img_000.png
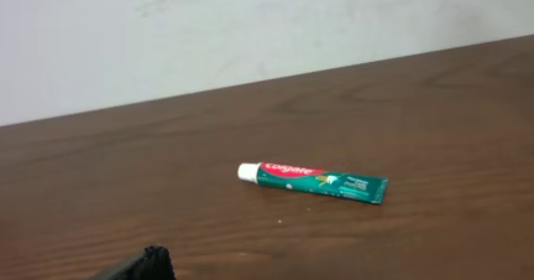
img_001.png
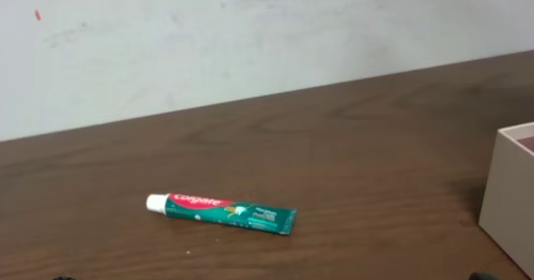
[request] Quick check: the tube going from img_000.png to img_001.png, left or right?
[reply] left
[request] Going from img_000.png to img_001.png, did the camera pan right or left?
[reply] right
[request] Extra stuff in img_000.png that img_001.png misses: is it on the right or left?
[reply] left
